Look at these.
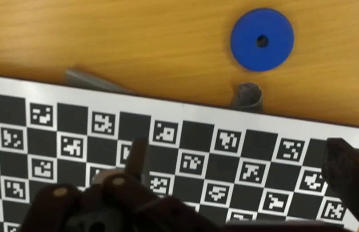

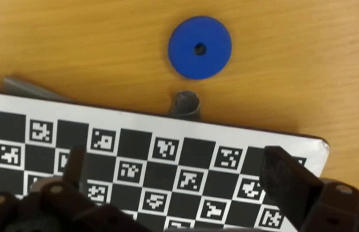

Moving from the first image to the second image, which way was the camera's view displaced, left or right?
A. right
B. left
A
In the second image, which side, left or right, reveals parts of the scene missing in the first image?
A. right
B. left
A
